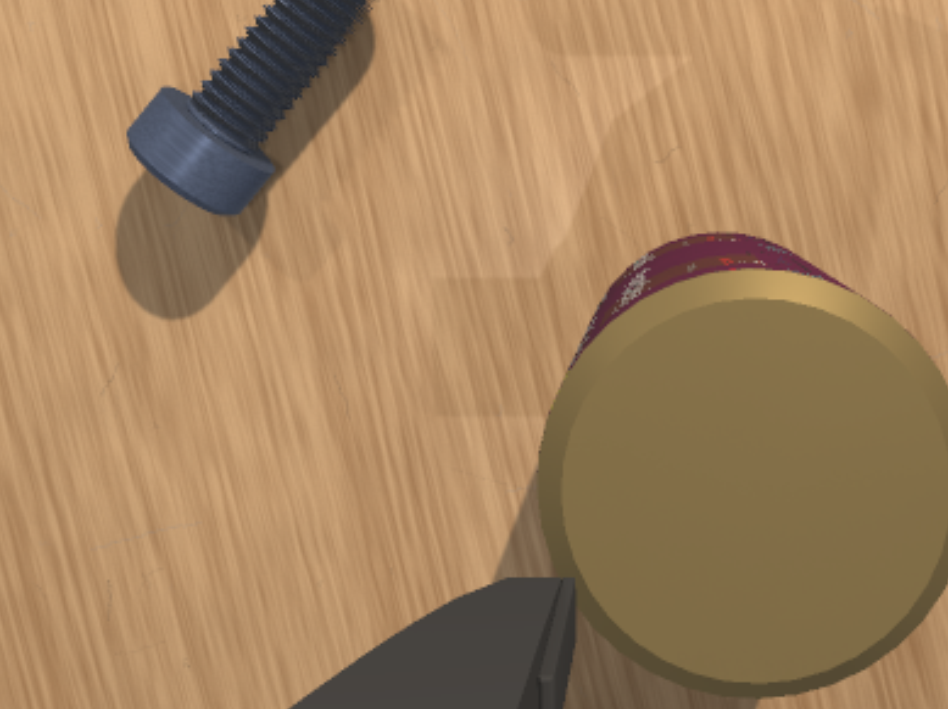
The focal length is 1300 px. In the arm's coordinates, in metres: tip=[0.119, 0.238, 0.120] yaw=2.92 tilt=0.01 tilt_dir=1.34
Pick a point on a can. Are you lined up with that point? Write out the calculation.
Can: pixel (751, 471)
Spot straight below the gripper: (757, 533)
Offset right in the image ≈ 0.000 m
Offset up in the image ≈ 0.009 m
Image right, in the arm's axes = (cos(yaw), sin(yaw)) = (cos(2.92), sin(2.92)) = (-0.976, 0.220)
Image up, in the arm's axes = (-sin(yaw), cos(yaw)) = (-0.220, -0.976)
Move = offset right * image right + offset up * image up = 0.000 * (-0.976, 0.220) + 0.009 * (-0.220, -0.976) = (-0.002, -0.009) m
Target = tip + move = (0.119, 0.238) + (-0.002, -0.009) = (0.117, 0.229) m
Distance to move = sqrt((-0.002)^2 + (-0.009)^2) = 0.009 m
Lined up (within 0.02 m)? 0.009 < 0.02, so yes
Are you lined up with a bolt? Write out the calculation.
Bolt: pixel (252, 88)
Spot straight below the gripper: (757, 533)
Offset right in the image ≈ -0.106 m
Offset up in the image ≈ 0.073 m
Image right, in the arm's axes = (cos(yaw), sin(yaw)) = (cos(2.92), sin(2.92)) = (-0.976, 0.220)
Image up, in the arm's axes = (-sin(yaw), cos(yaw)) = (-0.220, -0.976)
Move = offset right * image right + offset up * image up = -0.106 * (-0.976, 0.220) + 0.073 * (-0.220, -0.976) = (0.087, -0.095) m
Target = tip + move = (0.119, 0.238) + (0.087, -0.095) = (0.206, 0.143) m
Distance to move = sqrt(0.087^2 + (-0.095)^2) = 0.129 m
Lined up (within 0.02 m)? 0.129 >= 0.02, so no
